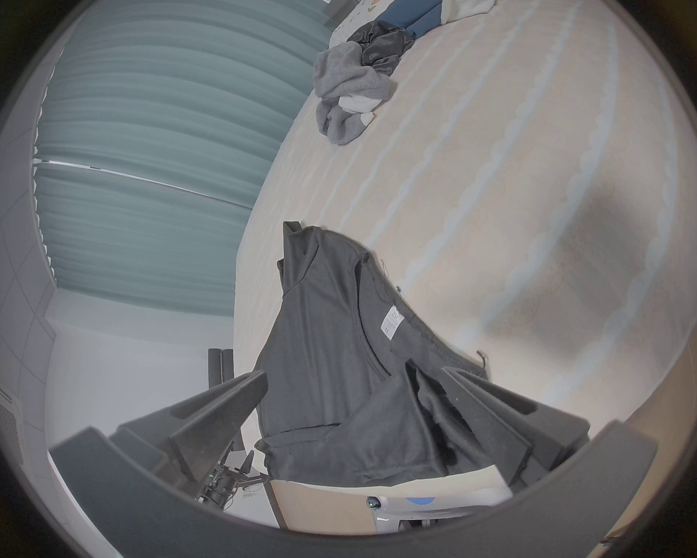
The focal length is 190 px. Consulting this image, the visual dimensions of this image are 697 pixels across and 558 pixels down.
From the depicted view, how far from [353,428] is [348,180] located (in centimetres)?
35.8

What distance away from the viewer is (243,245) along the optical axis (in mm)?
1235

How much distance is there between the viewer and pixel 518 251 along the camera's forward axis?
112mm

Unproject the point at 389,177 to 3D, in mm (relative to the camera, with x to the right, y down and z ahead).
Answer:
(54, -133, 228)

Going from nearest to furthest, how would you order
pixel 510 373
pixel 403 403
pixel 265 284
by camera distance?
pixel 510 373 → pixel 403 403 → pixel 265 284

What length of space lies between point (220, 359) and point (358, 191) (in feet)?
8.303

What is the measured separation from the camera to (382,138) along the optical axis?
250mm

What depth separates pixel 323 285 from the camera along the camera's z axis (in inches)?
11.74

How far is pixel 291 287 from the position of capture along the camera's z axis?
37.7 centimetres

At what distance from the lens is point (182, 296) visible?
1.787 m

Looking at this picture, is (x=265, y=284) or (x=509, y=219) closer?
(x=509, y=219)

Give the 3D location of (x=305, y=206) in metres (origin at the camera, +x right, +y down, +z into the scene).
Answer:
(-0.100, -0.168, 0.419)

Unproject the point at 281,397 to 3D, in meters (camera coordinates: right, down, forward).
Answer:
(-0.144, 0.254, 0.354)

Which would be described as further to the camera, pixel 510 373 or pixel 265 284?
pixel 265 284

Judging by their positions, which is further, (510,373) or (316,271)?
(316,271)

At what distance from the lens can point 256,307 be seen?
610 millimetres

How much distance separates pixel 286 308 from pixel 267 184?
941mm

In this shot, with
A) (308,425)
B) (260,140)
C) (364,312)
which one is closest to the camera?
(364,312)

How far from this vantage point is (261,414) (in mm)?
449

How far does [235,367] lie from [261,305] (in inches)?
21.92

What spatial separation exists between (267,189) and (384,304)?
0.997 metres

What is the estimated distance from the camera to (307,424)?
0.266 meters

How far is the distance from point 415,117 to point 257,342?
0.659m
